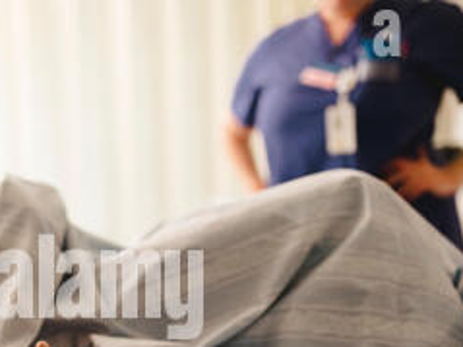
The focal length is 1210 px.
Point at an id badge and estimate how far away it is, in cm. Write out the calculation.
Location: (341, 128)
Edges: (341, 99), (341, 154)
Apparent size = 154 - 99 = 55 px
Actual size ~ 9.0 cm
Depth = focal length * actual size / apparent size = 1210 * 9.0 / 55 = 198.0 cm
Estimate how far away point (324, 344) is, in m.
1.499
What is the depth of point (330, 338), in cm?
149.8
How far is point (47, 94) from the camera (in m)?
2.734
